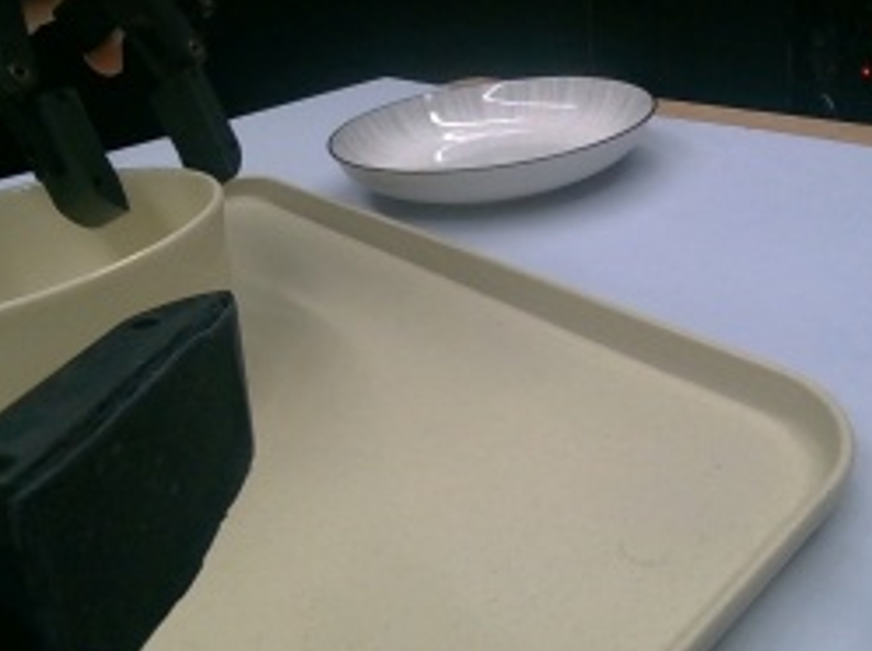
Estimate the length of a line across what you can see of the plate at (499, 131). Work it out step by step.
Physical size ≈ 16.6 cm
Opposite edges: (331, 150), (642, 133)
Apparent size = √((642 − 331)² + (150 − 133)²) = 311 px
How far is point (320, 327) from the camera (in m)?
0.281
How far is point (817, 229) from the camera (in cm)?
31.8
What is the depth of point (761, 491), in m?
0.183
